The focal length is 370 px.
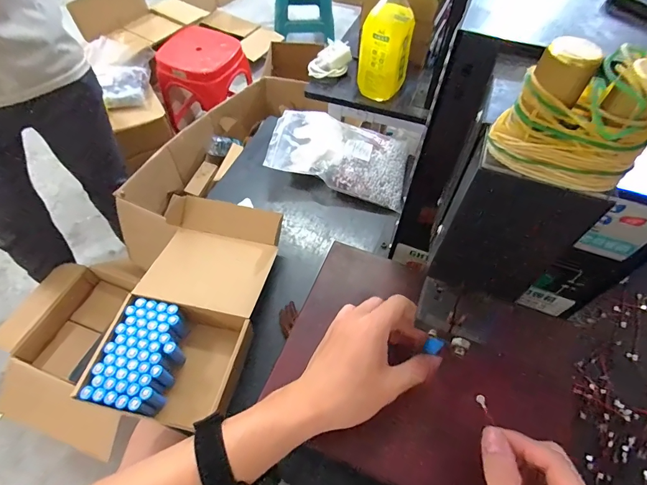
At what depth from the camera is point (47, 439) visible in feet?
3.952

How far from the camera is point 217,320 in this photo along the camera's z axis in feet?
1.574

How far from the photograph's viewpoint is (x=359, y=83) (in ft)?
2.417

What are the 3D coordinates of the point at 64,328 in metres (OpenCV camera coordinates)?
(-0.736, 0.244, 1.041)

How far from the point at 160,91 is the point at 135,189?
2.016ft

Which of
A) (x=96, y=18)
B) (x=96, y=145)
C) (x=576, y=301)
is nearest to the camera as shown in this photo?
(x=576, y=301)

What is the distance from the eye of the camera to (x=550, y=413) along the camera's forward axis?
47.6cm

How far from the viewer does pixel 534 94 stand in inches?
6.38

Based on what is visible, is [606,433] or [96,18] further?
[96,18]

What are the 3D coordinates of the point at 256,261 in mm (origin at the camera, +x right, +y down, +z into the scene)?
(-99, 28, 534)

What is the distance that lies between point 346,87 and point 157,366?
25.81 inches

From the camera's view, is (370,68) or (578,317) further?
(370,68)

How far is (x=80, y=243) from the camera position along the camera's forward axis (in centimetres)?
137.5

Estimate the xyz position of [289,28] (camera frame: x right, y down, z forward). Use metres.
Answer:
(-0.206, -1.285, 2.201)

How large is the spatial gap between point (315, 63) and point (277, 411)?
0.741 m

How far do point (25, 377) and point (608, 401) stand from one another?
4.822 feet

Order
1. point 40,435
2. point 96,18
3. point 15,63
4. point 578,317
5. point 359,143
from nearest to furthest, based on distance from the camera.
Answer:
point 578,317 < point 359,143 < point 15,63 < point 40,435 < point 96,18

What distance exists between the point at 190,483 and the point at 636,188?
1.347ft

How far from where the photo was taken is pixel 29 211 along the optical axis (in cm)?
98.3

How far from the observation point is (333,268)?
423 millimetres

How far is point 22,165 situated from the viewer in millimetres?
897

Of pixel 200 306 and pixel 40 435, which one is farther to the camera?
pixel 40 435

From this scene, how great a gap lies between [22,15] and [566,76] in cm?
95.5
